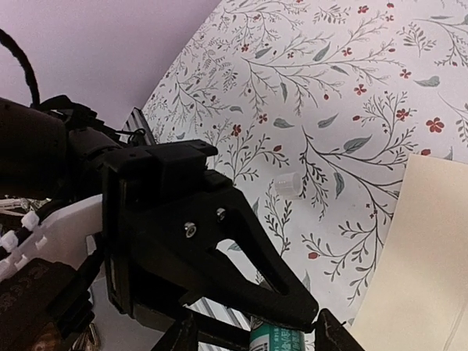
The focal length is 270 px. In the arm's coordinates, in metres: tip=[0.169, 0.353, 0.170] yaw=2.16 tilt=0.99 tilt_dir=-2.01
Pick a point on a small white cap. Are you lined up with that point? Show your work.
Small white cap: pixel (287, 184)
Where the gripper would land if it went straight down: (261, 321)
Error right in the picture ≈ -0.063 m (as if seen from straight overhead; perspective puts the point's pixel right of the landing spot)
Error up in the picture ≈ 0.114 m
Picture right, in the arm's axes = (cos(yaw), sin(yaw)) = (cos(2.16), sin(2.16)) = (-0.556, 0.831)
Picture up, in the arm's axes = (-sin(yaw), cos(yaw)) = (-0.831, -0.556)
Move = error right × picture right + error up × picture up = -0.063 × (-0.556, 0.831) + 0.114 × (-0.831, -0.556) = (-0.060, -0.116) m
Goal = tip + move = (0.169, 0.353) + (-0.060, -0.116) = (0.109, 0.237) m
Length of the move = √((-0.060)² + (-0.116)²) = 0.131 m
Lined up (within 0.02 m)? 0.131 ≥ 0.02, so no
